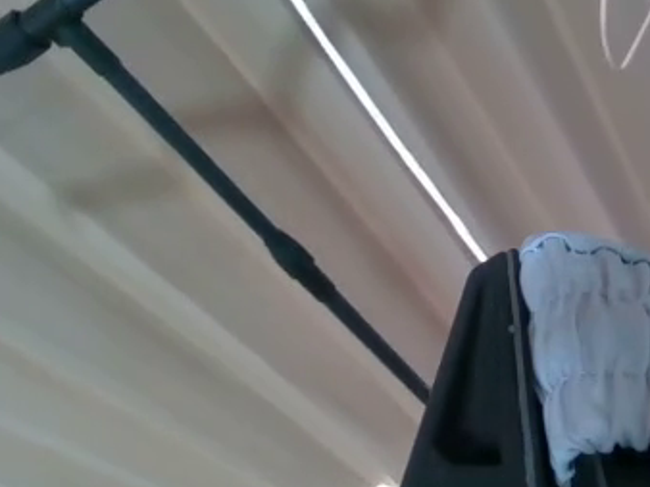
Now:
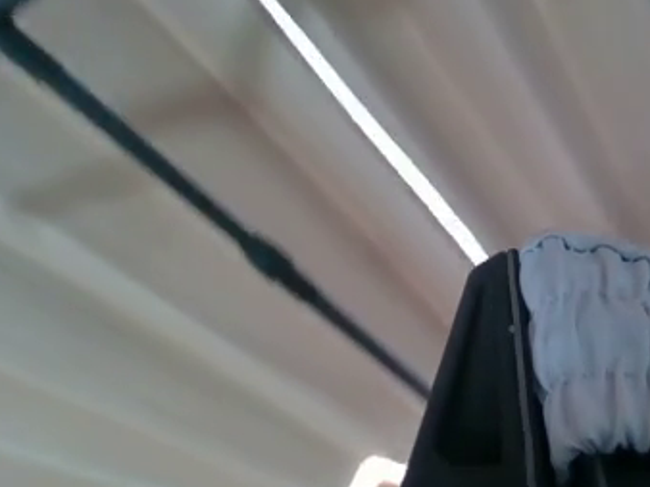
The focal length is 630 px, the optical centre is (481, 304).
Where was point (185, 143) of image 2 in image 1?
[224, 149]
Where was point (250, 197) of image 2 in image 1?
[281, 205]
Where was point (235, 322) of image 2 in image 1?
[257, 327]
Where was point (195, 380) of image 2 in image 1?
[214, 383]
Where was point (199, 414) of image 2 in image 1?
[215, 418]
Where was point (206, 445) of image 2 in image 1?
[220, 451]
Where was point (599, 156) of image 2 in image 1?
[619, 189]
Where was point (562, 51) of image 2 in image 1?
[586, 83]
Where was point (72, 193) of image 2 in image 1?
[116, 190]
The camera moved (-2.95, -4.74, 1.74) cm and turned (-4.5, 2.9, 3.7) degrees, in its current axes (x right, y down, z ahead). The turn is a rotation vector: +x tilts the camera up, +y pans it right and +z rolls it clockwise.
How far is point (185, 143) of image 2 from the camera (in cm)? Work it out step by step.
Same point in image 1: (224, 149)
Lens distortion: small
Corrected for the turn = (224, 149) rotated by (4.5, -2.9, -3.7) degrees = (168, 110)
Parallax in y = 110 - 143 = -33 px
Pixels from centre = 110 - 304 = -194 px
Depth = (focal length * move down - pixels from centre * move ahead) / parallax = (630 * (-4.74) - (-194) * 1.74) / (-33) = (-2986.2 - (-337.56)) / (-33) = -2648.64 / (-33) = 80.3 cm
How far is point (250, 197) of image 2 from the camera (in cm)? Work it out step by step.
Same point in image 1: (281, 205)
Lens distortion: small
Corrected for the turn = (281, 205) rotated by (4.5, -2.9, -3.7) degrees = (234, 166)
Parallax in y = 166 - 197 = -31 px
Pixels from centre = 166 - 304 = -138 px
Depth = (focal length * move down - pixels from centre * move ahead) / parallax = (630 * (-4.74) - (-138) * 1.74) / (-31) = (-2986.2 - (-240.12)) / (-31) = -2746.08 / (-31) = 88.6 cm
